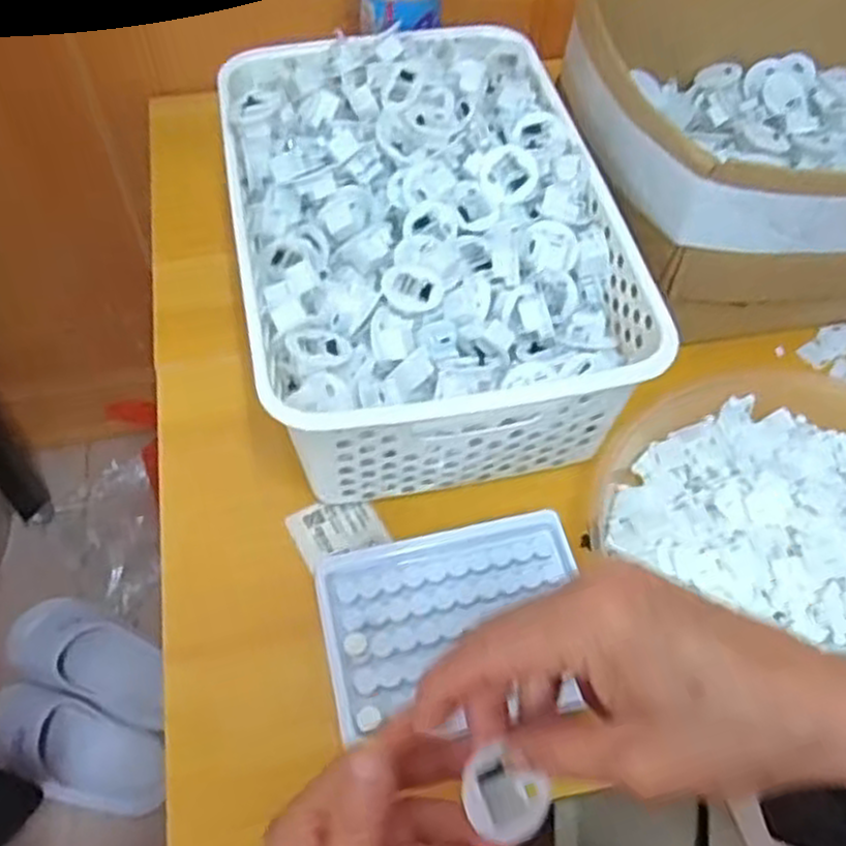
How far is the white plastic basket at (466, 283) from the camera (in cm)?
49.5
